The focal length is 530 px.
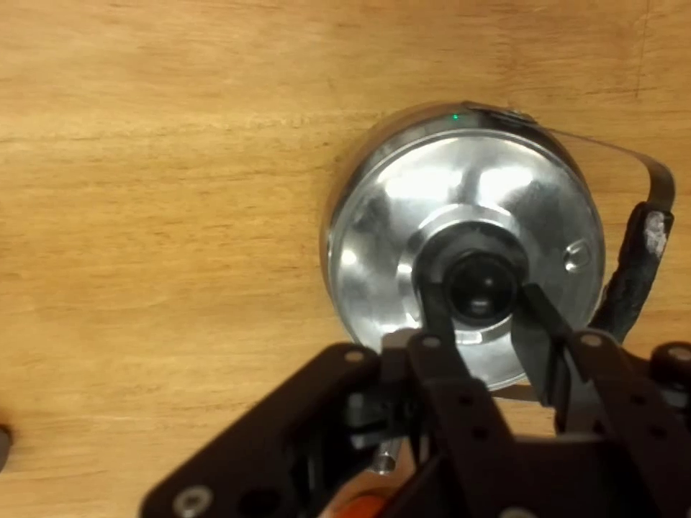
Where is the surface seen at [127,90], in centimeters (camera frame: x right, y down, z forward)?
(-9.6, -7.5, 24.4)

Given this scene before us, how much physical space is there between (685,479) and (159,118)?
0.787 ft

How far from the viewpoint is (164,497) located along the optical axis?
0.271ft

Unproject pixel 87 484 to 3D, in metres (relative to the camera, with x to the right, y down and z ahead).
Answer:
(-0.147, 0.130, 0.317)

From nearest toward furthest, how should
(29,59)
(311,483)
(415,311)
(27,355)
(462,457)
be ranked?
1. (462,457)
2. (311,483)
3. (415,311)
4. (29,59)
5. (27,355)

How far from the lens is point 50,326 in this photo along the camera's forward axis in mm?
283

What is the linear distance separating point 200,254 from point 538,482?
0.724 feet

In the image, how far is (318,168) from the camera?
25.4 centimetres

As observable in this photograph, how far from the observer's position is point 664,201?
0.20m

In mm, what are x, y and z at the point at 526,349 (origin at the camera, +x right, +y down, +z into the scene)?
(56, 28, 158)

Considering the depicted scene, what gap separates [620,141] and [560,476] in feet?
0.70

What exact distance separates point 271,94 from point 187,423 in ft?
0.61

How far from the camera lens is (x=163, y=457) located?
12.25 inches

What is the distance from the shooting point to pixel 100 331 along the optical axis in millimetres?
284

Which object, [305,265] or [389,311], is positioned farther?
[305,265]

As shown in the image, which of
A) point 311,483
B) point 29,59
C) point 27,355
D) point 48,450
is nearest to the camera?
point 311,483

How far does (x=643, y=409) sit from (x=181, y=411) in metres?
0.26

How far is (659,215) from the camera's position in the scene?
194 millimetres

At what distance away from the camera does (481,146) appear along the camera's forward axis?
0.17 m

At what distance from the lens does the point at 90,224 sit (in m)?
0.27

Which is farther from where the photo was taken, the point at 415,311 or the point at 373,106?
the point at 373,106

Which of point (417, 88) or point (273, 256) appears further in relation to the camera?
point (273, 256)

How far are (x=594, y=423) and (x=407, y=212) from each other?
0.296 ft
